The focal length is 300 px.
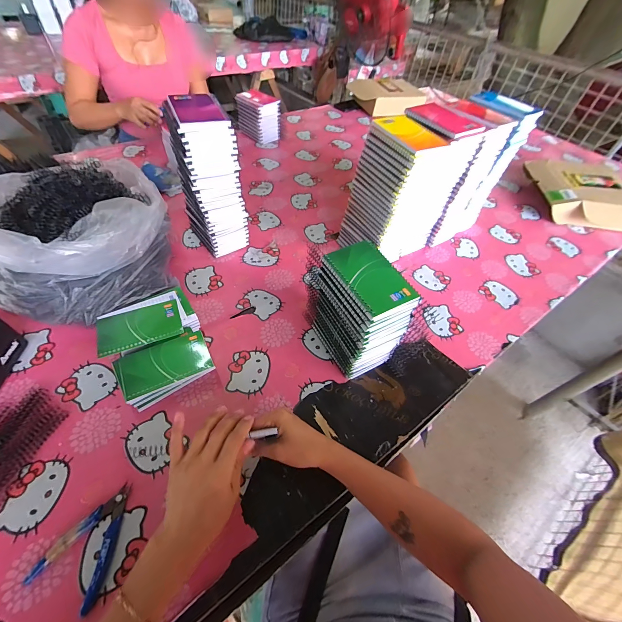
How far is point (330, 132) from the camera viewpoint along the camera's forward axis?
4.016 ft

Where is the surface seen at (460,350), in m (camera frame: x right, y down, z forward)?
(0.300, 0.080, 0.598)

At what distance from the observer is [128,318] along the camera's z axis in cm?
51.8

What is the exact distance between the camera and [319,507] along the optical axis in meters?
0.41

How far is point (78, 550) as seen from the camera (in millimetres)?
367

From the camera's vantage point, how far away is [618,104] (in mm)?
1252

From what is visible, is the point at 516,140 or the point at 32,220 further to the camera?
the point at 516,140

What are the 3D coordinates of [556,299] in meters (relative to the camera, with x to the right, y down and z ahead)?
(0.592, -0.029, 0.718)

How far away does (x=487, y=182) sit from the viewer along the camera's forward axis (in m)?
0.72

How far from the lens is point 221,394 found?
498 millimetres

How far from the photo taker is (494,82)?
1.51 meters

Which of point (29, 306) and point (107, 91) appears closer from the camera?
point (29, 306)

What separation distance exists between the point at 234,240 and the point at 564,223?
0.99 m

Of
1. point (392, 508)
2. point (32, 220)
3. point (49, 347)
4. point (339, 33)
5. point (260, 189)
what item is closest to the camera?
point (392, 508)

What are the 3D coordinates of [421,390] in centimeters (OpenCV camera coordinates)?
(19.8, 14.3, 53.3)

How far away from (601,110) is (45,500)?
2157mm

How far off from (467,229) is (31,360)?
1.03m

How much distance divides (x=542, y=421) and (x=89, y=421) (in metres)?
2.01

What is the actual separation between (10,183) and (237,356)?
492 mm

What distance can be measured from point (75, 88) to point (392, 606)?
1595 millimetres

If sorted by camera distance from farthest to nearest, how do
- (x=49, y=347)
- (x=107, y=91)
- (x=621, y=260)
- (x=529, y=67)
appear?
(x=621, y=260)
(x=529, y=67)
(x=107, y=91)
(x=49, y=347)

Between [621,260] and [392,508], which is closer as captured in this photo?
[392,508]

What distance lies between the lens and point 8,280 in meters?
0.47
